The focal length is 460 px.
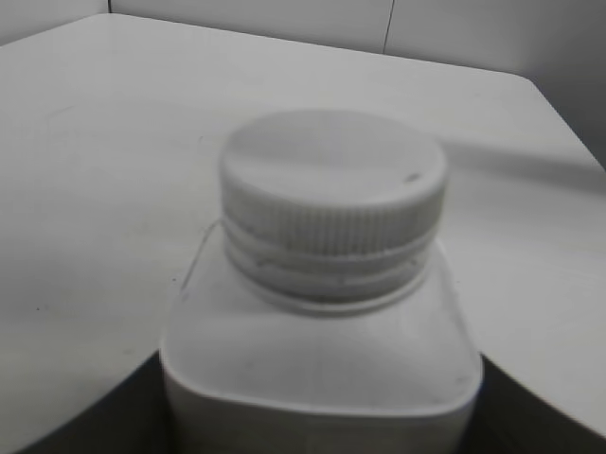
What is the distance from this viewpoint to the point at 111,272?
0.685 feet

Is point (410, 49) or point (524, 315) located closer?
point (524, 315)

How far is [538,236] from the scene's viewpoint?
0.268 meters

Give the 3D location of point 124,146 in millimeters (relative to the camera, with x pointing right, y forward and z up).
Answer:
(-115, 295, 43)

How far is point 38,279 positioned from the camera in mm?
200

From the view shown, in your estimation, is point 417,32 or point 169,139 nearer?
point 169,139

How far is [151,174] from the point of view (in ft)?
0.901

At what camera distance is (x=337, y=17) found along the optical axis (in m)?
0.512

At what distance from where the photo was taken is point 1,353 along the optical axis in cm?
17.2

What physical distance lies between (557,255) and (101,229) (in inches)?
9.44

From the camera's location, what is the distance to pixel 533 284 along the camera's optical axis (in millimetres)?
233

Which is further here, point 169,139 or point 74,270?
point 169,139

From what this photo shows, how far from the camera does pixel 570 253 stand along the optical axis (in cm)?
26.1

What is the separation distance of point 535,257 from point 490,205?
0.153ft

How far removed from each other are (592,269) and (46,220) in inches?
11.11

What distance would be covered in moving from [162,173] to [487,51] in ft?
1.288

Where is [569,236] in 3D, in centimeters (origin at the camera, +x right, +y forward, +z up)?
(15.3, 27.3, -1.3)
